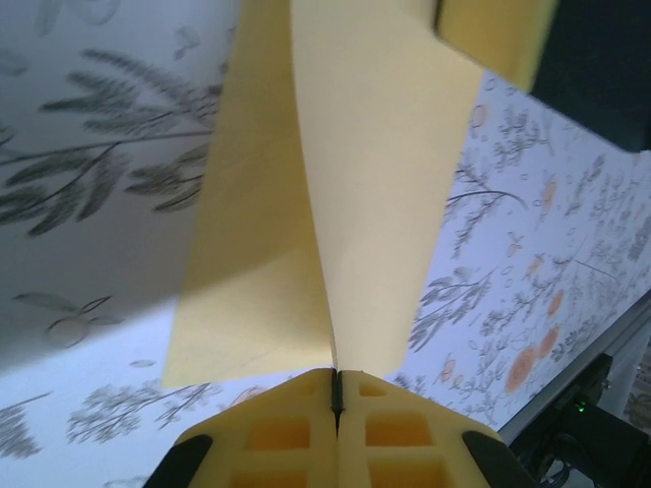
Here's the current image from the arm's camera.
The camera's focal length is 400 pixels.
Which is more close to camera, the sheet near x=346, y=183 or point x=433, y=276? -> The sheet near x=346, y=183
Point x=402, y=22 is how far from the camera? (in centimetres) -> Around 12.5 cm
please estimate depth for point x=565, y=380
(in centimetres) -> Around 37.7 cm
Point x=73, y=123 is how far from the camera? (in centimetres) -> Around 8.1 cm
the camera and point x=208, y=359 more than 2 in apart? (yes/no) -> Yes
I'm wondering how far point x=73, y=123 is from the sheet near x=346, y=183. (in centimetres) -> Around 7.7 cm
